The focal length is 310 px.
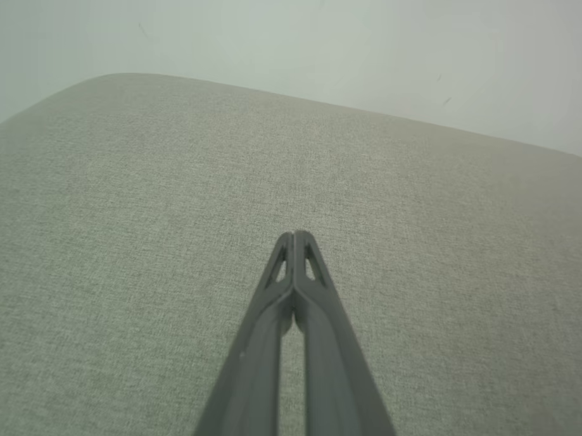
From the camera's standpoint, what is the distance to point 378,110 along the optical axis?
0.619 meters

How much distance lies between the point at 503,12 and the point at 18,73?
92.9cm

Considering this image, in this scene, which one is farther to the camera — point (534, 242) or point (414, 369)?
point (534, 242)

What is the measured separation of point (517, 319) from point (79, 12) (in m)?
0.777

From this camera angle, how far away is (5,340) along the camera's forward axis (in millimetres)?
143

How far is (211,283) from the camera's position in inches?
7.10

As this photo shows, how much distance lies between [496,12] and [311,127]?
0.437 m

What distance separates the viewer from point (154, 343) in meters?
0.153

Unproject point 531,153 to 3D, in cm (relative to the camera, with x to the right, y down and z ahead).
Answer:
(32.1, -8.7, 40.3)

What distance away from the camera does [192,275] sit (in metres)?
0.183

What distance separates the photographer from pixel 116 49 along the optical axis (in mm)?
584

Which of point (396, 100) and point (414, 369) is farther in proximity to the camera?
point (396, 100)

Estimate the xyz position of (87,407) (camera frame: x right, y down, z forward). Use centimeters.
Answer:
(-9.2, 8.6, 13.0)

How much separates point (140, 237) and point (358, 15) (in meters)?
0.535

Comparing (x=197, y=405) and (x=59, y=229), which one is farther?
(x=59, y=229)

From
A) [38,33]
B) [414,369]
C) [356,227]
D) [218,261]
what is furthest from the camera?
[38,33]

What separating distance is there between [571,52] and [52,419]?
0.822 m

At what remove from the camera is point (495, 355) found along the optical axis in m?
0.172

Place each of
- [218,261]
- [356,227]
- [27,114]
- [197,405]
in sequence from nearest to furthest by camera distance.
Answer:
[197,405]
[218,261]
[356,227]
[27,114]

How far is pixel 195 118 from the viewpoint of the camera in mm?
326

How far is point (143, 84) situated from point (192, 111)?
0.125 m

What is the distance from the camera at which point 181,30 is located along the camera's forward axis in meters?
0.558

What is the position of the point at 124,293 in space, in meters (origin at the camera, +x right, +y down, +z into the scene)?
(-0.094, 0.043, 0.170)
